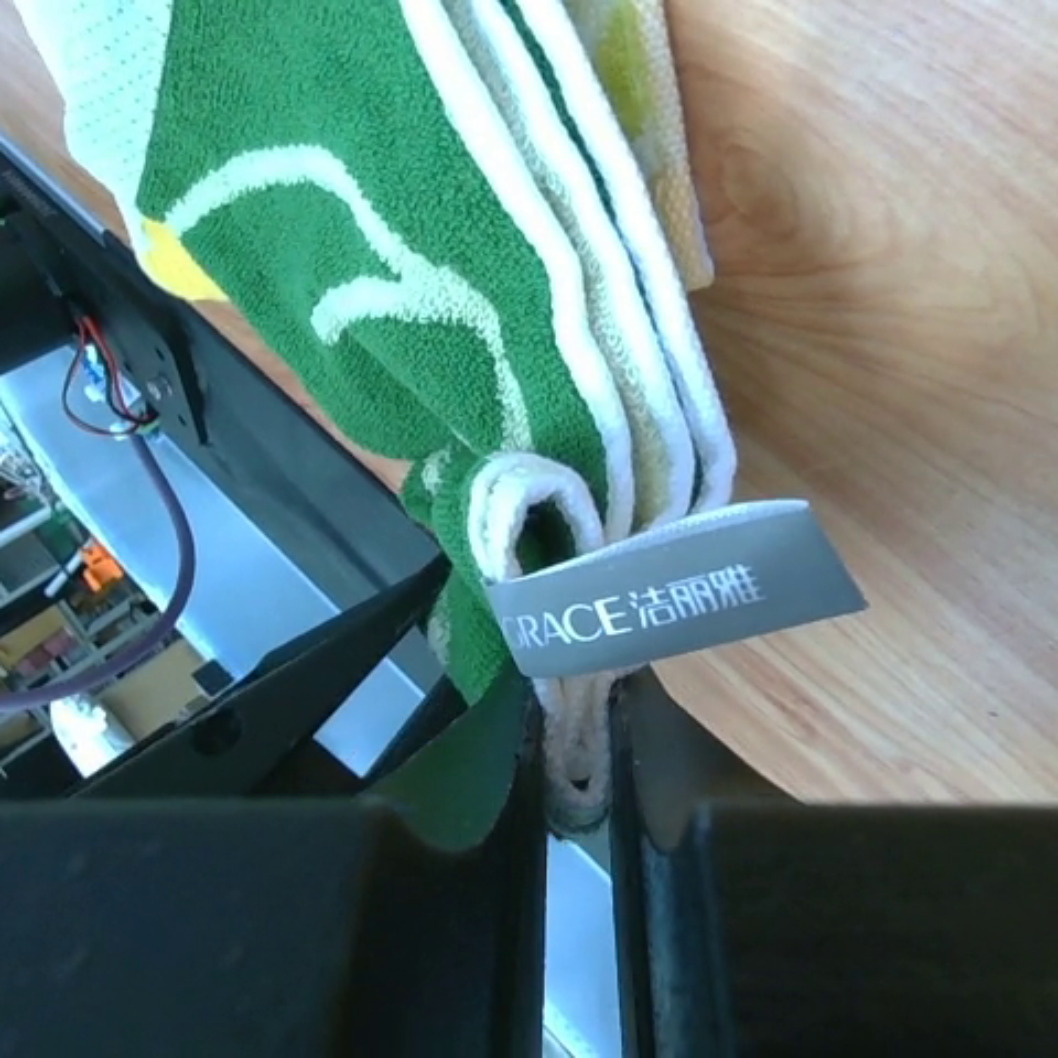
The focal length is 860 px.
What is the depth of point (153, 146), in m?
0.178
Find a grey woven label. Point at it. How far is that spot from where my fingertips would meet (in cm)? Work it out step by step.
Where the fingertips would meet: pixel (583, 642), depth ≈ 14.9 cm
Grey woven label: pixel (728, 574), depth ≈ 9.3 cm
Forward = object depth - fingertip depth = 9.3 - 14.9 = -5.6 cm
Right of the fingertips ≈ 1.6 cm
Down from the fingertips ≈ -1.5 cm
Distance = √(forward² + right² + down²) = √((-5.6)² + 1.6² + (-1.5)²) = 6.0 cm
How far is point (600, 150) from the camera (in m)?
0.118
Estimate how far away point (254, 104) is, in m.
0.155
